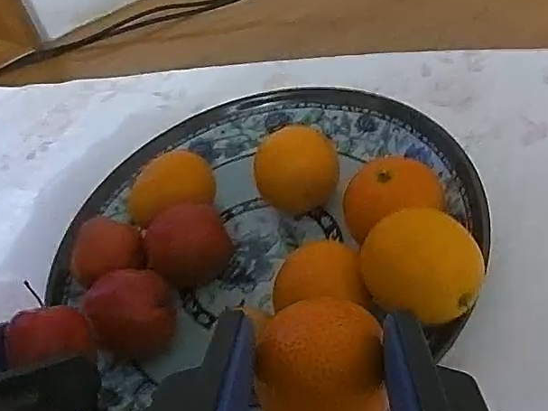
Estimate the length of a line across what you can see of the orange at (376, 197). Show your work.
Actual span ≈ 3.4 cm
Endpoints: (343, 211), (435, 173)
Span in pixels = √((435 - 343)² + (211 - 173)²) = 100 px
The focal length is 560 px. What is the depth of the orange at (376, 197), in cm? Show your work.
Depth = focal length · actual span / span in pixels = 560 · 3.4 / 100 = 19.0 cm
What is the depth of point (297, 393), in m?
0.122
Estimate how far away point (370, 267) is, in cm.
16.2
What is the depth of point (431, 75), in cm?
28.5
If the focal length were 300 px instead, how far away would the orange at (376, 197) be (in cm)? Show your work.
Depth = focal length · actual span / span in pixels = 300 · 3.4 / 100 = 10.2 cm
